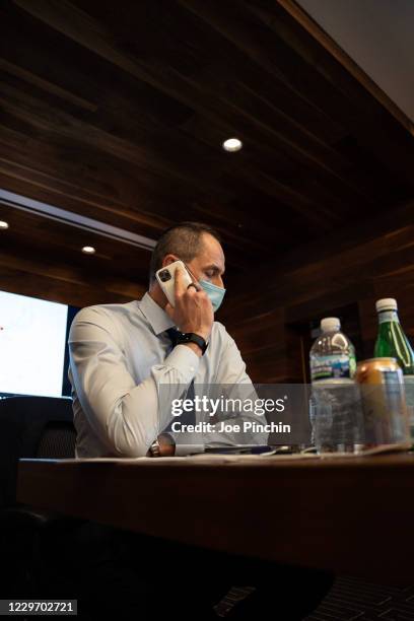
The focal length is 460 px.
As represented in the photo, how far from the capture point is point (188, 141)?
8.95 feet

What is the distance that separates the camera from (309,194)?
3262 mm

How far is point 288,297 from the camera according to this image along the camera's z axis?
160 inches

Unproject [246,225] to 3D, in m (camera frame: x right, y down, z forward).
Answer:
(0.31, -0.67, 3.67)

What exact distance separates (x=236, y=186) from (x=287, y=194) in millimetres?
375

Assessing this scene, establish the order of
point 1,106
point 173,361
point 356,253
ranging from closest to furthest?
point 173,361, point 1,106, point 356,253

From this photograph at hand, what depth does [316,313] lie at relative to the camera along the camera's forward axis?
379 centimetres

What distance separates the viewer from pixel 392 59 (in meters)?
2.31

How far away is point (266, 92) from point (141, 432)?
2.12 m

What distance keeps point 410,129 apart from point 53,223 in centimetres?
254

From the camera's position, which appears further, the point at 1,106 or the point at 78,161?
the point at 78,161

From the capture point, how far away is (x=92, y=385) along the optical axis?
847 mm

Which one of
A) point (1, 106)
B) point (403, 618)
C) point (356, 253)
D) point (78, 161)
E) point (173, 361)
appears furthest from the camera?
point (356, 253)

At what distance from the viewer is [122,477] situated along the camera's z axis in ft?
1.64

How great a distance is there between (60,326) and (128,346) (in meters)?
3.09

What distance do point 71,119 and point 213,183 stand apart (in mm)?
999

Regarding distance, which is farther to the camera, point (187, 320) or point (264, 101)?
point (264, 101)

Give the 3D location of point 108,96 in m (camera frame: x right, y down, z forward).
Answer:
(-0.51, -1.10, 2.39)

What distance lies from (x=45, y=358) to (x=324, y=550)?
385 cm

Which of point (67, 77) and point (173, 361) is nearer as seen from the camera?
point (173, 361)

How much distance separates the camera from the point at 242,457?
0.53 metres

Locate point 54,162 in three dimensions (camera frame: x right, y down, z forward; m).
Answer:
(-0.95, -0.92, 2.88)

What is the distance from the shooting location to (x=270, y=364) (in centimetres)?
407
